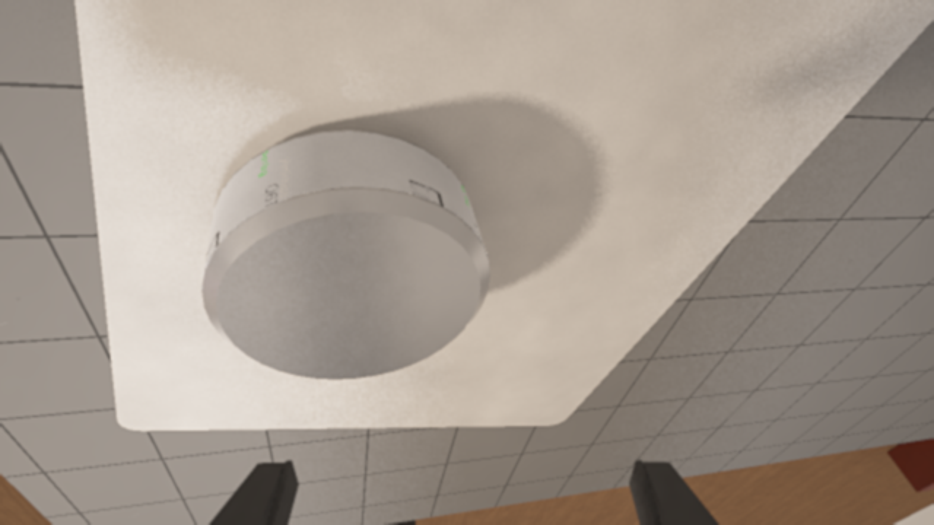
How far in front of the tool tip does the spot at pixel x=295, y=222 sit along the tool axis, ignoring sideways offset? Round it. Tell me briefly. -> 6 cm from the fingertips.
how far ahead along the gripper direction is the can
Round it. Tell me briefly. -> Around 6 cm to go.
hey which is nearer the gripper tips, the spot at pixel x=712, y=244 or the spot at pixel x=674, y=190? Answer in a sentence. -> The spot at pixel x=674, y=190 — that one's closer.
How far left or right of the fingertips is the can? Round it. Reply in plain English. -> 3 cm to the left to line up with the can.
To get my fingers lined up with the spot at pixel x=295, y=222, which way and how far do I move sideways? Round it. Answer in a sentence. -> It's 4 cm to the left.
